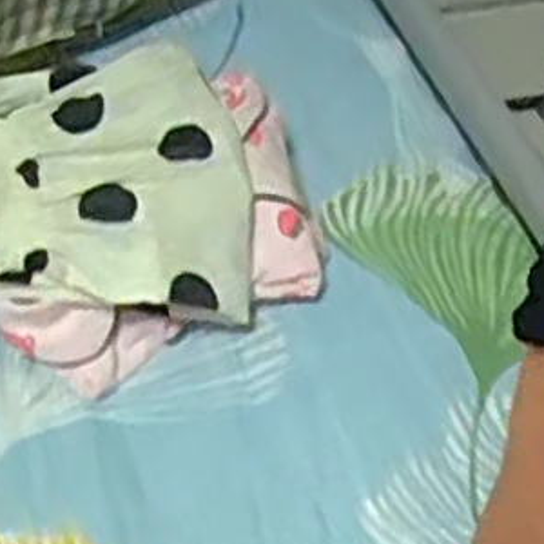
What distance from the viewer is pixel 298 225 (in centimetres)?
76.0

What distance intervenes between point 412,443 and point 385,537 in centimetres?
6.2

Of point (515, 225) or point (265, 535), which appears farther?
point (515, 225)

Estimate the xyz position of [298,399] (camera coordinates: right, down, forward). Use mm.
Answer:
(15, 75, 727)

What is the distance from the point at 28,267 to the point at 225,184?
0.437 ft

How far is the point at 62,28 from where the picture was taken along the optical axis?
2.898ft

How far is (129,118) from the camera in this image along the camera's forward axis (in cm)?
75.5

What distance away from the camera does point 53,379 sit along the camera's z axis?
731 millimetres

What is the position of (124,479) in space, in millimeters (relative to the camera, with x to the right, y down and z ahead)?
(-84, 117, 686)

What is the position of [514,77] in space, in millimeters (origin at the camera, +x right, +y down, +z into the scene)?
(310, -252, 1579)

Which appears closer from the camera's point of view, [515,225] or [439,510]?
[439,510]

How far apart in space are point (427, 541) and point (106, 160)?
289mm

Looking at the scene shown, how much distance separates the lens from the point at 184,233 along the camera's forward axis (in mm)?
722

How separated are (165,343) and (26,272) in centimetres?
9.9

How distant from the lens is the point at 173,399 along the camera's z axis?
2.387 feet

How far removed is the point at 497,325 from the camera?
76.2 cm

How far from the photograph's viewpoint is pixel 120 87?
2.515ft

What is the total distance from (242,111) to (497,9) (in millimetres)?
831

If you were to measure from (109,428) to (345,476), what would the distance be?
140 millimetres

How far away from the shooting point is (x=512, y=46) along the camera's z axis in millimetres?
1563
